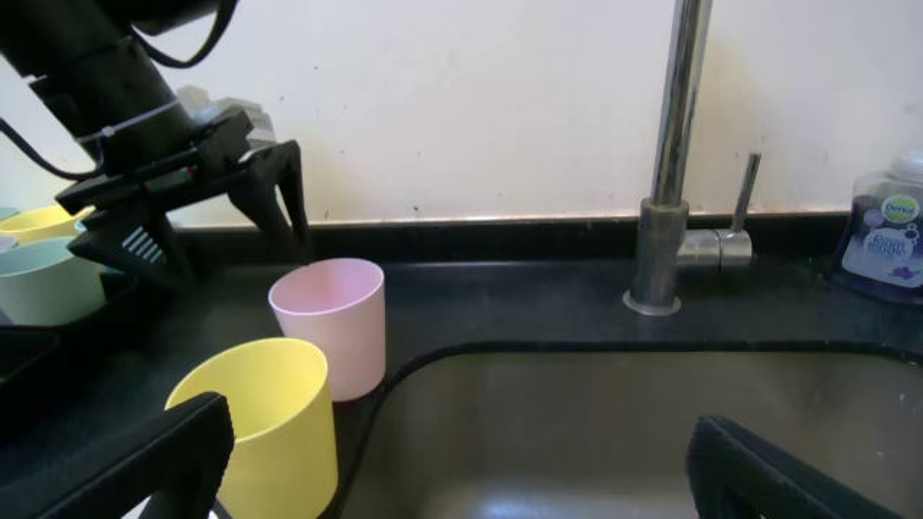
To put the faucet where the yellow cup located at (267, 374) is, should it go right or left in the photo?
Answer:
Left.
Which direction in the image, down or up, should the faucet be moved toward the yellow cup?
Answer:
Down.
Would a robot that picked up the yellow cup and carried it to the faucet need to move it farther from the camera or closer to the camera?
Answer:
Farther.
